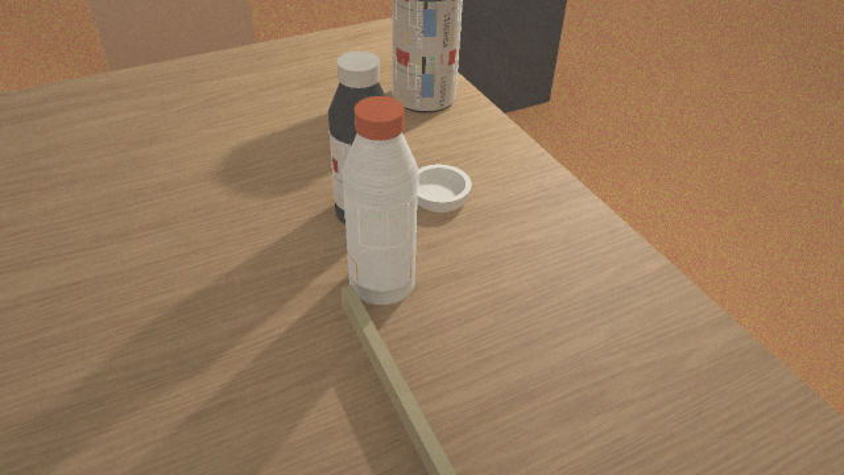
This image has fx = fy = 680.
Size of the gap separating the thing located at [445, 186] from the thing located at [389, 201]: 0.063 m
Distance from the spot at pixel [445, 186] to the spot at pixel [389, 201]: 0.170 m
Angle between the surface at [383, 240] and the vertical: 0 degrees
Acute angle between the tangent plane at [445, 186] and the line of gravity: 89 degrees
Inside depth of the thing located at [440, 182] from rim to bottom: 0.010 m
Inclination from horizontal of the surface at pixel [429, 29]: 90 degrees
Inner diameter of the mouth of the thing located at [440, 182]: 0.043 m
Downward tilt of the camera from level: 42 degrees
